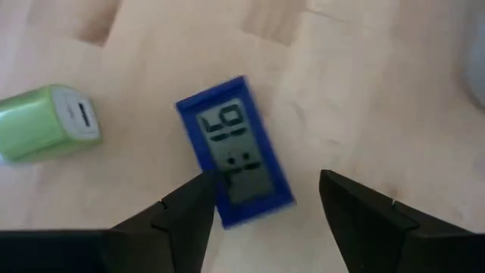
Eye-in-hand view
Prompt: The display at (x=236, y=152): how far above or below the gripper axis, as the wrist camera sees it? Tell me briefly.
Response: Roughly 0.011 m up.

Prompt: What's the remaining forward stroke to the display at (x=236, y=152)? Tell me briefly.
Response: Still 0.006 m.

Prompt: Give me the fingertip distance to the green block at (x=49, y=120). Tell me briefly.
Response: About 0.098 m.

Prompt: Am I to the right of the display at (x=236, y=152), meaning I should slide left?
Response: Yes.

